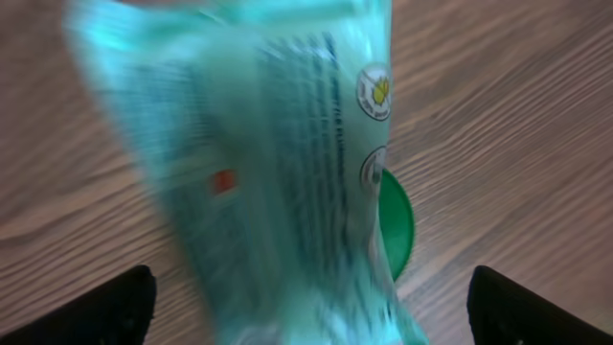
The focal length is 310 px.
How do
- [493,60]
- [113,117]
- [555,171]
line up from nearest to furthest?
[113,117], [493,60], [555,171]

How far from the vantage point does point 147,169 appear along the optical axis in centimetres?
18.2

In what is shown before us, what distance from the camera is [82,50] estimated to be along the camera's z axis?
0.165 m

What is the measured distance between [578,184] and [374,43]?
180mm

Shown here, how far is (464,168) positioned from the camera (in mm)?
207

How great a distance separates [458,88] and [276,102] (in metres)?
0.115

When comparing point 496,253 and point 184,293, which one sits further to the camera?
point 496,253

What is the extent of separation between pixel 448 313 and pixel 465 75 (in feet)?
0.556

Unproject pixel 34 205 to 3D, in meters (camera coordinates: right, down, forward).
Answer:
(-0.158, 0.019, 0.177)

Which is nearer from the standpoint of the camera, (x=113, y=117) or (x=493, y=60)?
(x=113, y=117)

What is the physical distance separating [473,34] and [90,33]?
0.220m

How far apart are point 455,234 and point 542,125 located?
94 millimetres

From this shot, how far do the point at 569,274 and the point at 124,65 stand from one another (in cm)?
33.7

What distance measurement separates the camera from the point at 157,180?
0.184m

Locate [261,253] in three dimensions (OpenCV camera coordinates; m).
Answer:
(-0.030, 0.052, 0.203)

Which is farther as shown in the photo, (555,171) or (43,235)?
(555,171)

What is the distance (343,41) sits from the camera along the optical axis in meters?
0.185

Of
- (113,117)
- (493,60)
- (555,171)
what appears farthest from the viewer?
(555,171)

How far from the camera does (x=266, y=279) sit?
0.205 metres

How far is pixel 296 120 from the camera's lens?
19.2 cm

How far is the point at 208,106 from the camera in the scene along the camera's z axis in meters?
0.182

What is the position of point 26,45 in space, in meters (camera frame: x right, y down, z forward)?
(-0.147, -0.067, 0.162)

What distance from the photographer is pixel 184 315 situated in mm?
203
